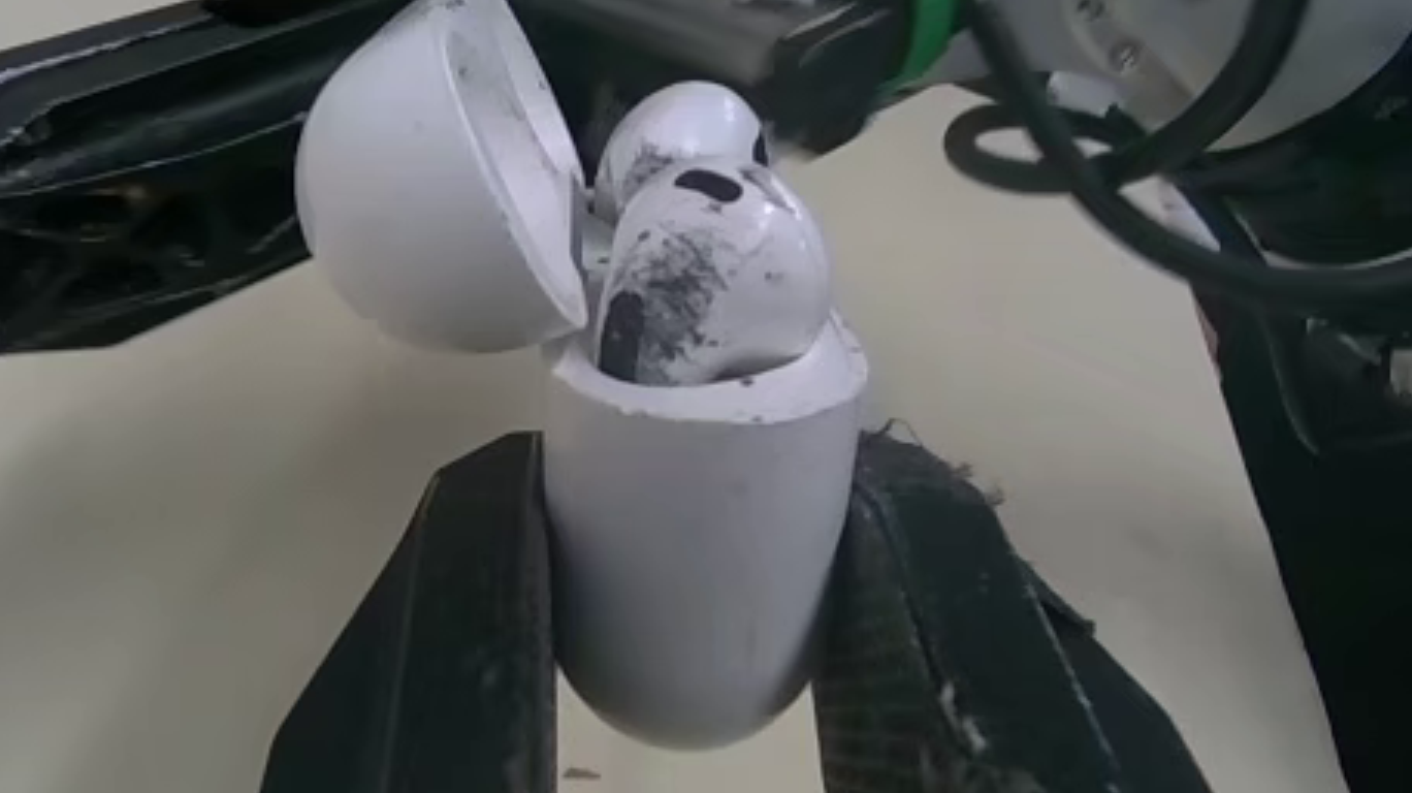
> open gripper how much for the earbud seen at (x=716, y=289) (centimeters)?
1.3 centimeters
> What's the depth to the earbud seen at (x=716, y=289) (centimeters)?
7.2 centimeters
